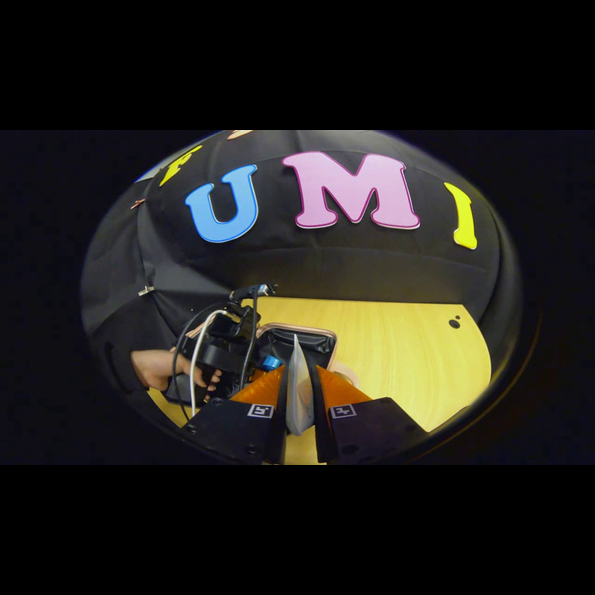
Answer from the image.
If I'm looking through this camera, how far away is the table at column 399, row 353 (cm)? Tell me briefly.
Somewhere near 31.9 cm.
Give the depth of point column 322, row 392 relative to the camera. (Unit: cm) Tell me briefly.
Looks like 8.6 cm.
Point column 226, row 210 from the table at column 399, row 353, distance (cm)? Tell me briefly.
Approximately 72.2 cm.
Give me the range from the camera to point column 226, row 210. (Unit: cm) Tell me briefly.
About 35.7 cm.
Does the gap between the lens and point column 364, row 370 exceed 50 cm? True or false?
False.
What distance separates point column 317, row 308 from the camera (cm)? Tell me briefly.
The camera is 57.7 cm from point column 317, row 308.
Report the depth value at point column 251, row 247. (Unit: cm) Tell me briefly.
Depth: 47.1 cm.
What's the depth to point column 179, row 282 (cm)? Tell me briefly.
It's 49.8 cm away.
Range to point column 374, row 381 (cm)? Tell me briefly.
It's about 26.8 cm away.
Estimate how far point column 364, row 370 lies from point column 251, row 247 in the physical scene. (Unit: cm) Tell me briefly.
Roughly 55.2 cm.
